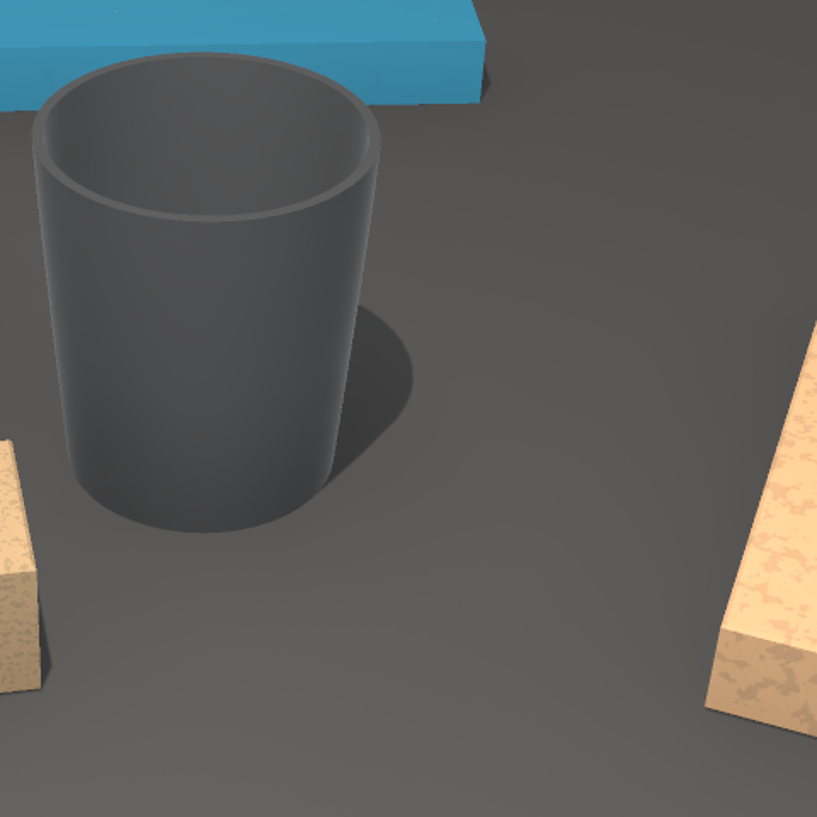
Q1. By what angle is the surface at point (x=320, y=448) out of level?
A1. 85°

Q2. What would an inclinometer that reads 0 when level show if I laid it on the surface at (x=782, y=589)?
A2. 0°

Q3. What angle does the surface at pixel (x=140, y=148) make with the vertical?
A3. 4°

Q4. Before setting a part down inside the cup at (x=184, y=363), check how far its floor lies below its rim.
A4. 7.7 cm

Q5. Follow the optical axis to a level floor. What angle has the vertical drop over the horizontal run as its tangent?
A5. 36°

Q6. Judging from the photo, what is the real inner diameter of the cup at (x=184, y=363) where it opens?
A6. 6.6 cm

